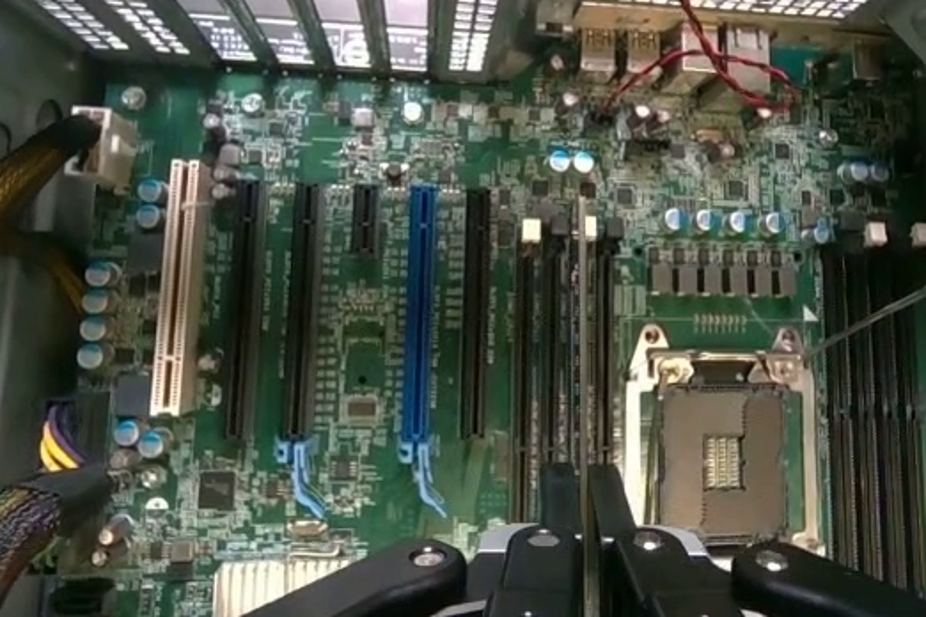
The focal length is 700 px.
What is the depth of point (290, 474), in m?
0.244
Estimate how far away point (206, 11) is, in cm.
21.4
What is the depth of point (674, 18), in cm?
25.5
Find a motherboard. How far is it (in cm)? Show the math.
Location: (376, 300)
Opposite edges: (78, 356), (828, 329)
Apparent size = √((828 − 78)² + (356 − 329)²) = 750 px
Real size ≈ 27.5 cm
Distance = focal length × real size ÷ apparent size = 700 × 27.5 ÷ 750 = 25.7 cm
